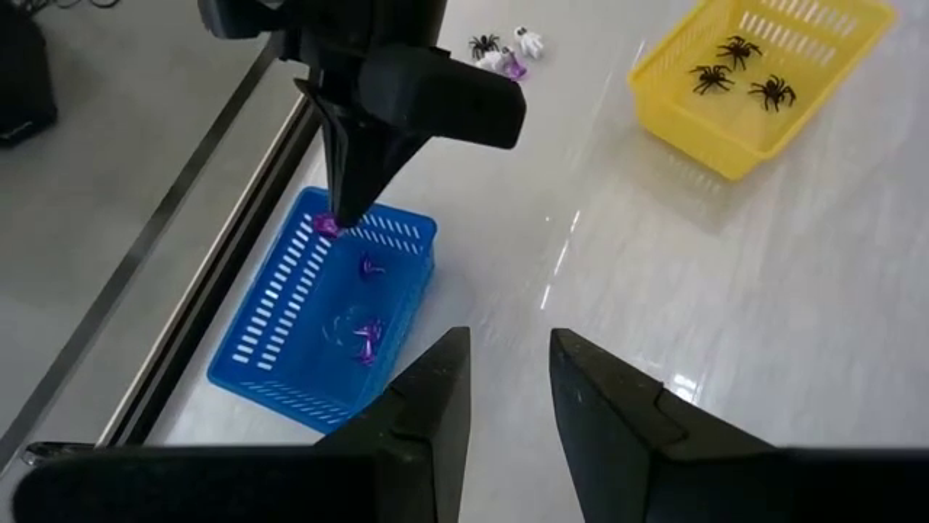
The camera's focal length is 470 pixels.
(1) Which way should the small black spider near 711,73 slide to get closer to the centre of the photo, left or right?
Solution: left
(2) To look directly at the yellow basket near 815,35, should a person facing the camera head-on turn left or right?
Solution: left
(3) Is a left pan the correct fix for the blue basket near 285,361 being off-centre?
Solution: yes
